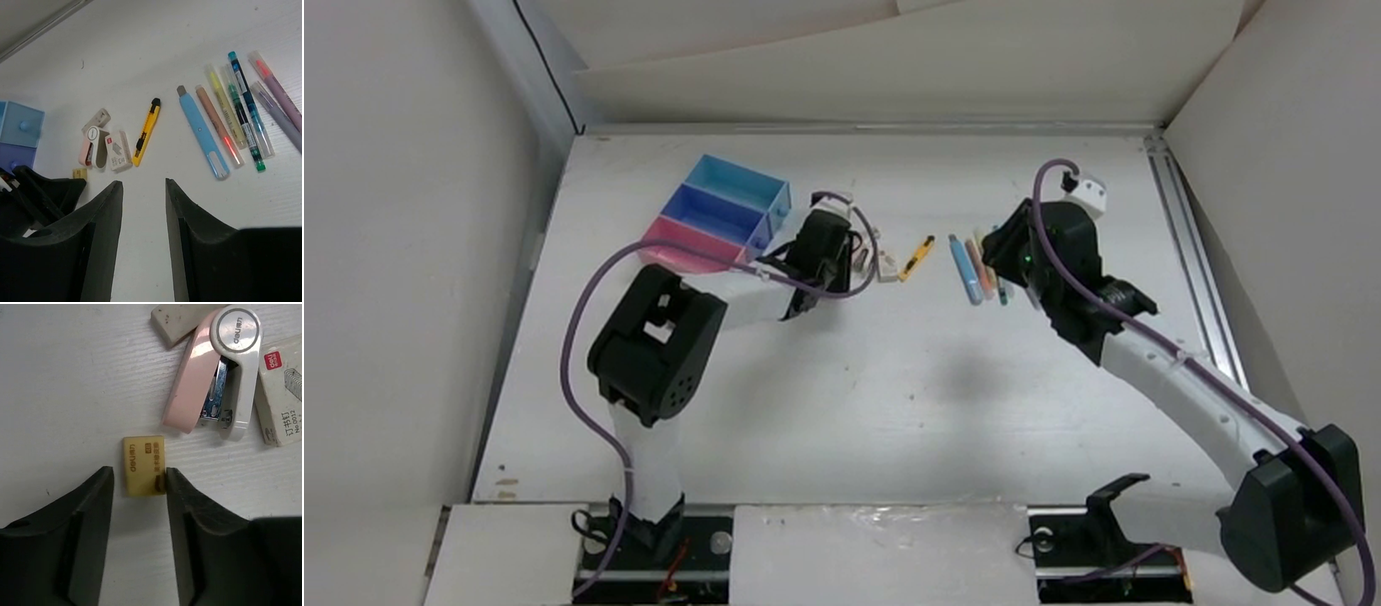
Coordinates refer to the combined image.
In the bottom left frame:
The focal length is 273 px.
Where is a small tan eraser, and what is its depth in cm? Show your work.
Location: (142, 465)
Opposite edges: (143, 436), (145, 495)
Size in pixels = √((145 − 143)² + (495 − 436)²) = 59 px
True size ≈ 3.3 cm
Depth = focal length × true size / size in pixels = 273 × 3.3 / 59 = 15.3 cm
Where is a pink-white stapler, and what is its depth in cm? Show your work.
Location: (217, 370)
Opposite edges: (206, 418), (227, 307)
Size in pixels = √((227 − 206)² + (418 − 307)²) = 113 px
True size ≈ 5.5 cm
Depth = focal length × true size / size in pixels = 273 × 5.5 / 113 = 13.3 cm
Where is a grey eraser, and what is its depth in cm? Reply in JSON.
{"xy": [202, 305], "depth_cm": 14.6}
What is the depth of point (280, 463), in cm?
16.5
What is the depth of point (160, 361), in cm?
15.6
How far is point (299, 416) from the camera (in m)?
0.149
